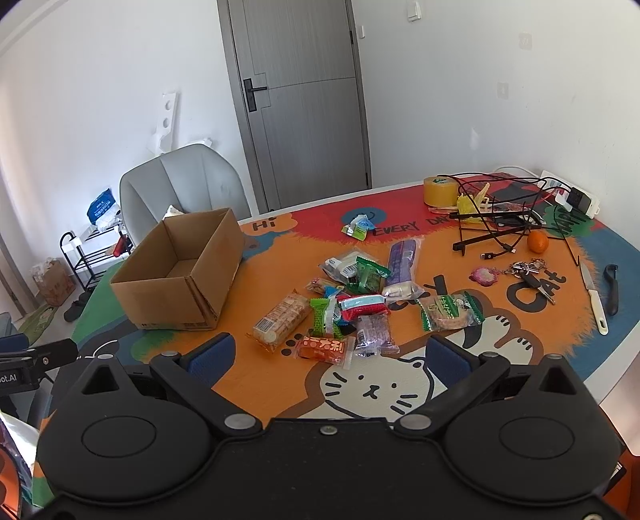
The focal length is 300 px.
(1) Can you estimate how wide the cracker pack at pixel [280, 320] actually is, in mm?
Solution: I'd estimate 38 millimetres.
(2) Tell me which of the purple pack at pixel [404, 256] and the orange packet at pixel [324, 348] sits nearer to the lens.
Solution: The orange packet is nearer.
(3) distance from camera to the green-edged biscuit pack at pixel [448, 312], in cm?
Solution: Somewhere near 32.7 centimetres.
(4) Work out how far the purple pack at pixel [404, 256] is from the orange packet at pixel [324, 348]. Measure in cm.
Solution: Approximately 17.9 centimetres.
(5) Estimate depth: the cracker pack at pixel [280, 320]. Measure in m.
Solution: It's 0.353 metres away.
